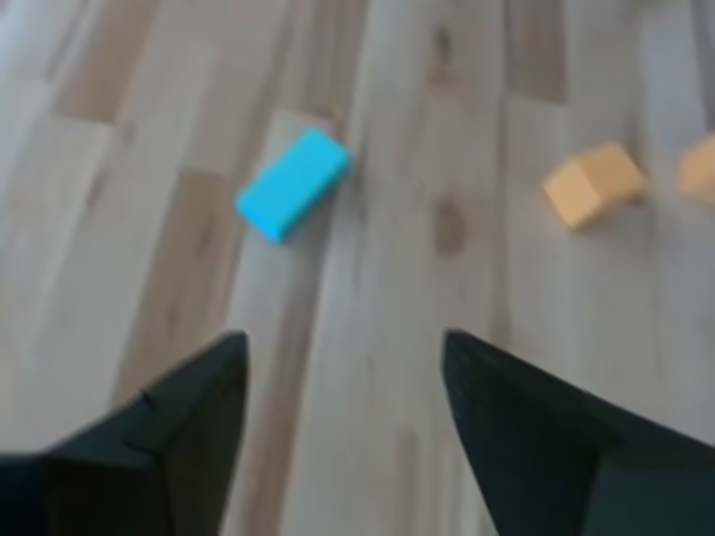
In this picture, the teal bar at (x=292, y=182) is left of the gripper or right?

The teal bar at (x=292, y=182) lies to the gripper's left.

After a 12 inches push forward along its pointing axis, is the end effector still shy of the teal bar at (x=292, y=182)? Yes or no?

no

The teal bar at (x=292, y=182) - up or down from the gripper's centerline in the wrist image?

For the jaws to point directly at the teal bar at (x=292, y=182), the camera frame direction is up.

